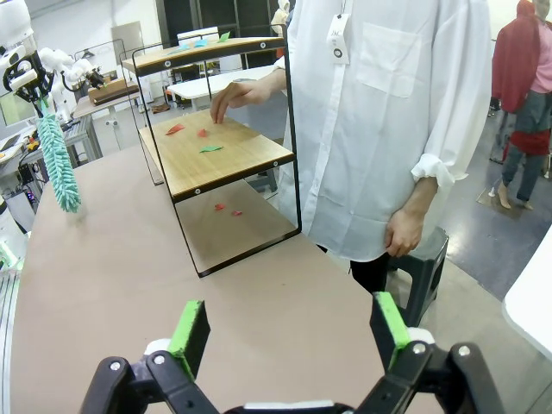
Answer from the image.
I'd like to know which is nearer the camera: the spot at pixel (x=94, y=279) or the spot at pixel (x=505, y=241).
Answer: spot at pixel (x=94, y=279)
Guess how far the spot at pixel (x=162, y=21) is from the lens. Report lengths in m. Digits only.
Answer: 5.05
The spot at pixel (x=103, y=325) — depth, in m? Digits only.
Answer: 0.43
